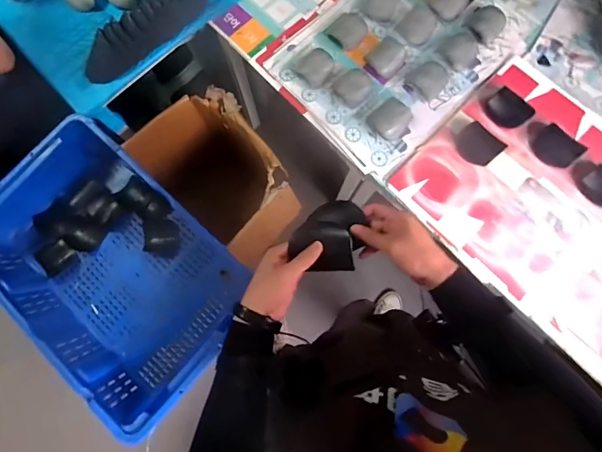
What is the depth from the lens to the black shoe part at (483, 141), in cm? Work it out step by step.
Opposite edges: (459, 130), (494, 159)
True size across the view ≈ 10.1 cm
Size in the image = √((494 - 459)² + (159 - 130)²) = 45 px
Focal length ≈ 380 px
Distance = focal length × true size / size in the image = 380 × 10.1 / 45 = 85.3 cm
